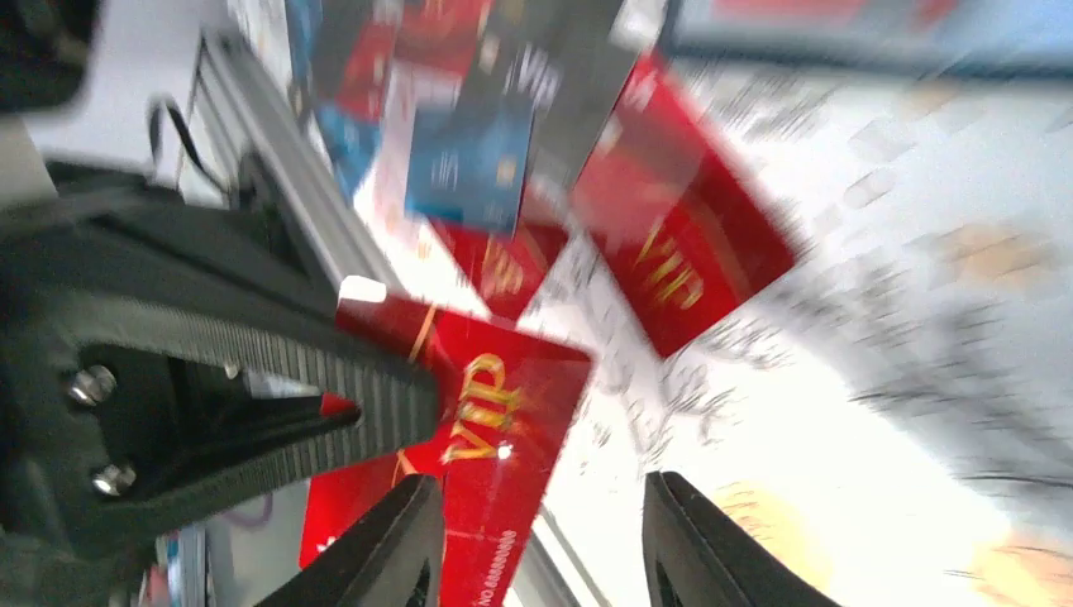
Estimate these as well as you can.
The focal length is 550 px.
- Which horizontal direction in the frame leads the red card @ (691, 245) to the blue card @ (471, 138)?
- left
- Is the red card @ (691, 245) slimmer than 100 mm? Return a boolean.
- true
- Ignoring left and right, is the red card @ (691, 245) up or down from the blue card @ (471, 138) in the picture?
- down
